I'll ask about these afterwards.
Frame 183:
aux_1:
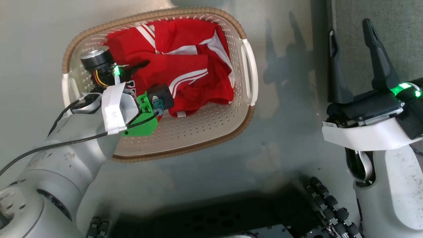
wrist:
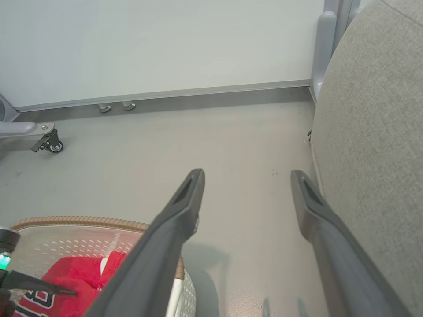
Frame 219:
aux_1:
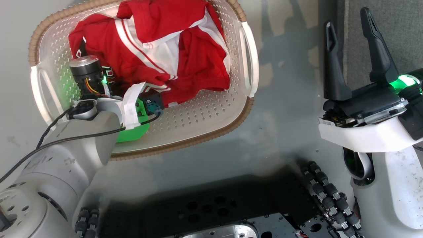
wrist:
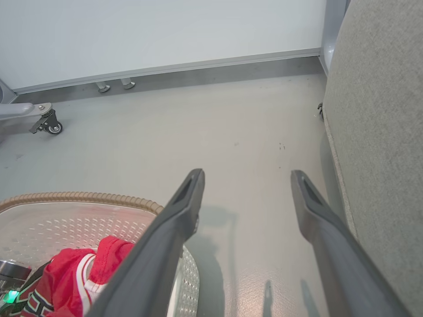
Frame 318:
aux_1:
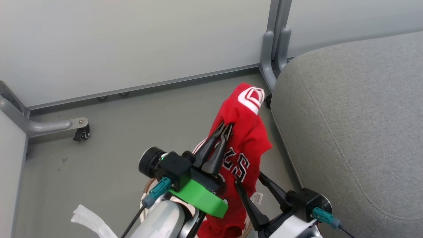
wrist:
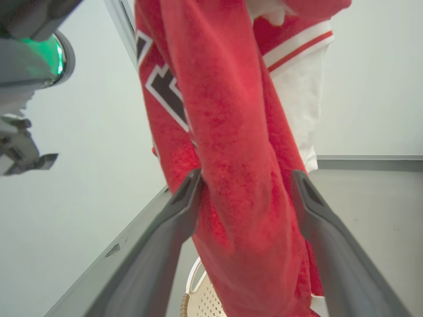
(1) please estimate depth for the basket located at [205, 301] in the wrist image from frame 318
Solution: 42.7 cm
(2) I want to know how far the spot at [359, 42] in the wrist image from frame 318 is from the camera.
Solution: 51.4 cm
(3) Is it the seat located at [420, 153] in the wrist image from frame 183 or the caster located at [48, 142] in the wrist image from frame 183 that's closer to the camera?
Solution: the seat
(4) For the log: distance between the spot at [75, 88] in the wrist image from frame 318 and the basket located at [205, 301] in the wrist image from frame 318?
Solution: 61.8 cm
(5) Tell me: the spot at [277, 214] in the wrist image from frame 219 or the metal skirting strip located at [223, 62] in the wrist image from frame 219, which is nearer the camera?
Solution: the spot at [277, 214] in the wrist image from frame 219
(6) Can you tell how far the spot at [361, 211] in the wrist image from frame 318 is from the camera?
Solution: 57.8 cm
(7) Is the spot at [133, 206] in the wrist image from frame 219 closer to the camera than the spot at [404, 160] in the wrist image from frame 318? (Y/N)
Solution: Y
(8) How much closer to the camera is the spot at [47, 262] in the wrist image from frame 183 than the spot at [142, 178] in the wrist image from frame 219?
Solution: 11.5 cm
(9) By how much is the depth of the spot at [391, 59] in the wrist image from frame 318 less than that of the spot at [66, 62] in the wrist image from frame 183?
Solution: 9.7 cm
